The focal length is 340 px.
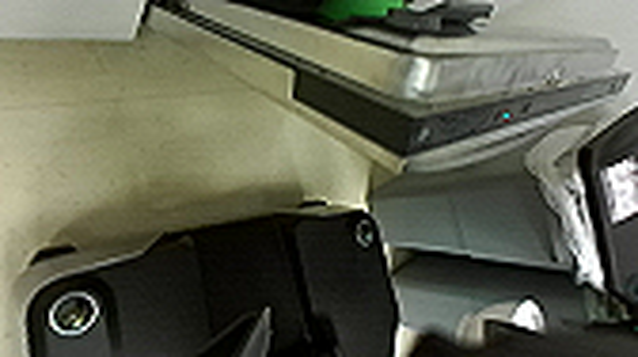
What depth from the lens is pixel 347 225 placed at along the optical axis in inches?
30.06

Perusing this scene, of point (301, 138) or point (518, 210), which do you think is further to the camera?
point (301, 138)

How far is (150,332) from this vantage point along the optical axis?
515mm

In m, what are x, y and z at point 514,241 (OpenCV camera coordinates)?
(0.467, 0.150, 0.821)

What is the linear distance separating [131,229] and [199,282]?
1.060 feet

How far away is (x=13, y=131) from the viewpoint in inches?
27.19

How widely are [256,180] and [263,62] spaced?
0.632m

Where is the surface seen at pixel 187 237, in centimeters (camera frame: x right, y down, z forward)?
(-24.1, 10.9, 63.6)

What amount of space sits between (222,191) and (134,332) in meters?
0.449

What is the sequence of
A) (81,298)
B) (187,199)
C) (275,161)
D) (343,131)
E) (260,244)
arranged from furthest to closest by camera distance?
(275,161) > (187,199) > (260,244) > (81,298) > (343,131)

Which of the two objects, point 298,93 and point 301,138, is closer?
point 298,93

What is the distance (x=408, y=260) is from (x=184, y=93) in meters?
0.966

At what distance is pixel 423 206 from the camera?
1.016 m

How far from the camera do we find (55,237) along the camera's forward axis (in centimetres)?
70.4

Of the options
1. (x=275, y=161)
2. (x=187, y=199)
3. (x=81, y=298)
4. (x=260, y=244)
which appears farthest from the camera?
(x=275, y=161)

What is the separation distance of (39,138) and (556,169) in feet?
3.537

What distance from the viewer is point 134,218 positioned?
2.591ft

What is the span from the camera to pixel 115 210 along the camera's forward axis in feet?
2.533

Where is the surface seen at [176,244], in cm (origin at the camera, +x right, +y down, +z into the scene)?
(-24.0, 11.2, 58.3)

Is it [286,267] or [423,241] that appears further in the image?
[423,241]

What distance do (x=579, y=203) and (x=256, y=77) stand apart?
69.4 centimetres

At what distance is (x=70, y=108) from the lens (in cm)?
74.7

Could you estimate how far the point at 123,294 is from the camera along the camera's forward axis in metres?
0.507
